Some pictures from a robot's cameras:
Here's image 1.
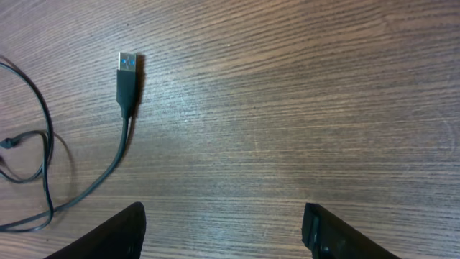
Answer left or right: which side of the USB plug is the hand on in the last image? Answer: right
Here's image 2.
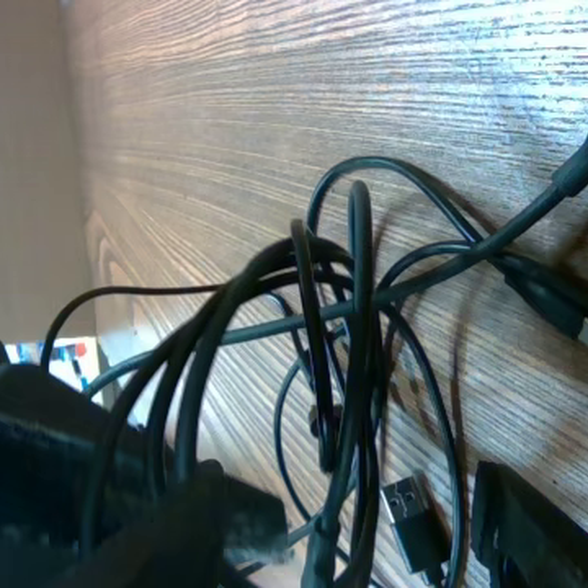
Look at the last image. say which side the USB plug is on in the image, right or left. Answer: right
